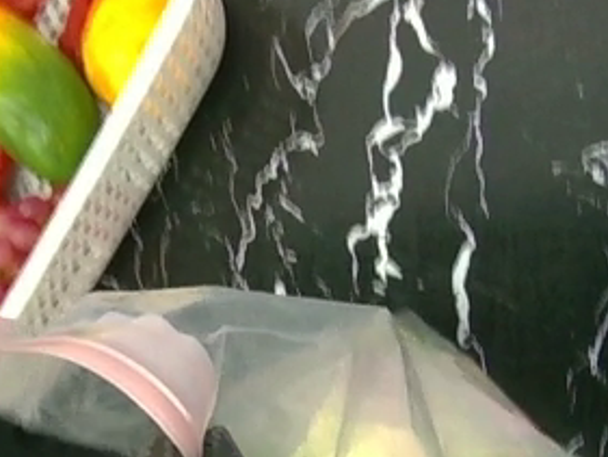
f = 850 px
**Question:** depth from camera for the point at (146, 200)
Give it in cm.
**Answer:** 49.1 cm

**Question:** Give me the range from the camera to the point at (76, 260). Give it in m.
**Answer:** 0.435 m

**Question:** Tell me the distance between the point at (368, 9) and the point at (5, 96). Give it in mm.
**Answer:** 197 mm

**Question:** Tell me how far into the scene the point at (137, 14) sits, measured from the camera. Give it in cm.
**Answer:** 44.6 cm

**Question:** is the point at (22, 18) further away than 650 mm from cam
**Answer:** No

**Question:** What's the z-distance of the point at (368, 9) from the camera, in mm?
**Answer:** 473 mm

